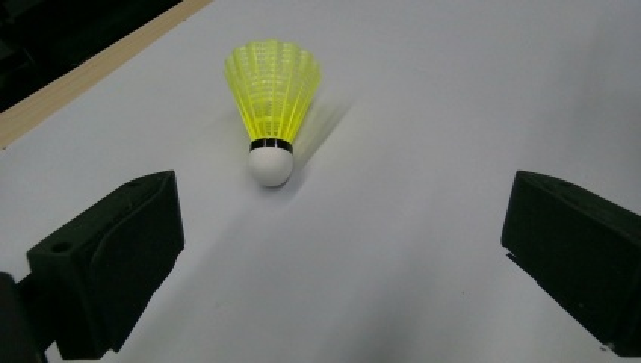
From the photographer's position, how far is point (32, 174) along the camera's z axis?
0.231 meters

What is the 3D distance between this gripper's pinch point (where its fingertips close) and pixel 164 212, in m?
0.059

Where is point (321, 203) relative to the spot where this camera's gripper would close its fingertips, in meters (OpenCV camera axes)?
(-0.009, 0.006, 0.079)

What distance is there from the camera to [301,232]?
0.181m

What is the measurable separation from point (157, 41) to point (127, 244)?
0.332 m

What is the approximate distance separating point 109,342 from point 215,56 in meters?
0.288

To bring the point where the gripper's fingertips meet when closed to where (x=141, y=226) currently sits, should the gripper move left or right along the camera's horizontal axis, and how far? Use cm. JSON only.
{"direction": "left", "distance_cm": 5.0}

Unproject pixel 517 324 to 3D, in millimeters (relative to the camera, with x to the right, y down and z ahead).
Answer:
(86, 62, 141)

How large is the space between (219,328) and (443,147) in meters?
0.165

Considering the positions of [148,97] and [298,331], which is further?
[148,97]

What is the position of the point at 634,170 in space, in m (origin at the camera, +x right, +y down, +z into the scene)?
(0.178, -0.006, 0.183)

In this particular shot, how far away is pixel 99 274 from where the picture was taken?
0.196 ft

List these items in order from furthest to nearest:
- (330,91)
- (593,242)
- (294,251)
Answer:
(330,91) > (294,251) > (593,242)

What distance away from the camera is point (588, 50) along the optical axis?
254mm

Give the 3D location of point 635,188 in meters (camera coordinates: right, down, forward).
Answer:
(0.171, 0.004, 0.176)

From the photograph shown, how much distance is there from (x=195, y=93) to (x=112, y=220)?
0.230 meters

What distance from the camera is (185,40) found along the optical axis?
1.080 feet

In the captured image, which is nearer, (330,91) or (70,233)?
(70,233)

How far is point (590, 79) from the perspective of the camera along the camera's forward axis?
0.766 ft

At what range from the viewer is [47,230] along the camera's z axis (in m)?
0.199

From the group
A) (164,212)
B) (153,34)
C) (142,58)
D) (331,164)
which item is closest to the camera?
(164,212)

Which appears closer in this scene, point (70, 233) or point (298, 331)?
point (70, 233)

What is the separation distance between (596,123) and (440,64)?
0.112m

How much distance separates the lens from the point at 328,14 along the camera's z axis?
331 mm

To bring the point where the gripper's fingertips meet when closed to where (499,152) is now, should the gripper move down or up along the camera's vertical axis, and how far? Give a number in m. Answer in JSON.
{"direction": "up", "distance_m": 0.025}

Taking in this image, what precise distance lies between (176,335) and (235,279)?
0.118 feet

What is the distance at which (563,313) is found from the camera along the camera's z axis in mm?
142
